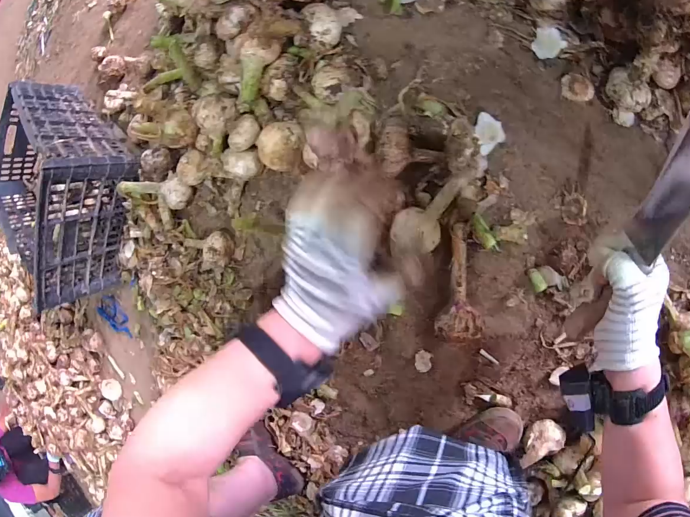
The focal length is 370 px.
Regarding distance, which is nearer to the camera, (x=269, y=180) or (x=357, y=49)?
(x=357, y=49)

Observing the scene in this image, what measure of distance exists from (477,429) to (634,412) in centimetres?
23.2

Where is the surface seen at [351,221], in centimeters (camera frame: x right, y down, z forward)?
(0.5, -2.7, 26.7)

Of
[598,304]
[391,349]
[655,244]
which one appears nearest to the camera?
[655,244]

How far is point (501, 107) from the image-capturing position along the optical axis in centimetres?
35.4

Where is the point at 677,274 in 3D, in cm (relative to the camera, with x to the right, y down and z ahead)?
(39.3, 2.5, 29.9)

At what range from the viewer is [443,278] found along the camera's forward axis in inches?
16.53

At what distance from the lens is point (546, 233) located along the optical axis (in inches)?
14.33

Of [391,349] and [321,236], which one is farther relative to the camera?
[391,349]

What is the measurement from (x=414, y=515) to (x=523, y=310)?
0.985 ft

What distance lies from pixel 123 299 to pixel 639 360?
2.879 feet

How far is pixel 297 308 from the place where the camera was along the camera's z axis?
30.3 centimetres

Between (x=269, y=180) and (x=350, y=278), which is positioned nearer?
(x=350, y=278)

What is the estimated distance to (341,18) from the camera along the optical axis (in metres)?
0.39

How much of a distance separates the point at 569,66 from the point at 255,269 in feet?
1.64

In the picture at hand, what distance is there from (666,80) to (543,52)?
0.16 meters

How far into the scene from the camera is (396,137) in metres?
0.36

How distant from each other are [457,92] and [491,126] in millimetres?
59

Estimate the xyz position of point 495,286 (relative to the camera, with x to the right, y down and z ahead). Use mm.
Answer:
(175, 34, 401)

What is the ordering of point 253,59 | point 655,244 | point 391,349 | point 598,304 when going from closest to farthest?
point 655,244
point 598,304
point 253,59
point 391,349

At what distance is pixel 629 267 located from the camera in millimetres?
218

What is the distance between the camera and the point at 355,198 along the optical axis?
26.6 centimetres

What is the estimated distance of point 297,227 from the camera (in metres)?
0.30
